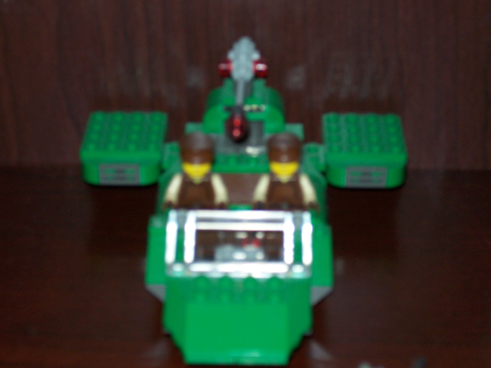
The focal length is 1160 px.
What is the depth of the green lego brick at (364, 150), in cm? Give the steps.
Edges: (325, 150), (406, 150)
Physical span ≈ 3.3 cm
Span in the image = 406 − 325 = 81 px
Distance from the camera = focal length × physical span ÷ span in the image = 1160 × 3.3 ÷ 81 = 47.3 cm
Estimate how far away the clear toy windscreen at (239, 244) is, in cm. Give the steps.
Edges: (165, 243), (311, 243)
Physical span ≈ 4.9 cm
Span in the image = 311 − 165 = 146 px
Distance from the camera = focal length × physical span ÷ span in the image = 1160 × 4.9 ÷ 146 = 38.9 cm
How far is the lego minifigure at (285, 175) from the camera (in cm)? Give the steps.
Edges: (285, 132), (285, 209)
Physical span ≈ 2.8 cm
Span in the image = 209 − 132 = 77 px
Distance from the camera = focal length × physical span ÷ span in the image = 1160 × 2.8 ÷ 77 = 42.2 cm
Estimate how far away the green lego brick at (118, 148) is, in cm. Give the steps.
Edges: (80, 148), (162, 148)
Physical span ≈ 3.4 cm
Span in the image = 162 − 80 = 82 px
Distance from the camera = focal length × physical span ÷ span in the image = 1160 × 3.4 ÷ 82 = 48.1 cm
